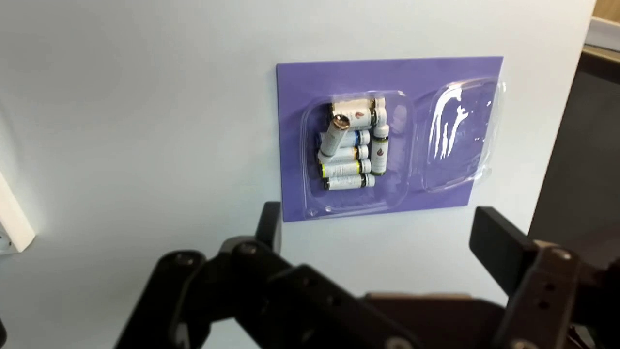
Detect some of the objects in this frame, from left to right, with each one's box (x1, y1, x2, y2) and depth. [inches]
- white plastic object: [0, 173, 35, 254], 19.6 in
- purple mat: [277, 57, 502, 222], 20.9 in
- clear plastic container: [300, 91, 416, 219], 22.8 in
- small glass bottle: [317, 115, 350, 163], 17.5 in
- small glass bottle: [319, 159, 372, 178], 21.0 in
- small glass bottle: [323, 174, 375, 190], 21.5 in
- small glass bottle: [371, 125, 389, 176], 20.5 in
- white plastic object: [373, 125, 389, 138], 20.3 in
- white plastic object: [373, 96, 386, 110], 19.4 in
- clear plastic container: [418, 78, 505, 192], 22.2 in

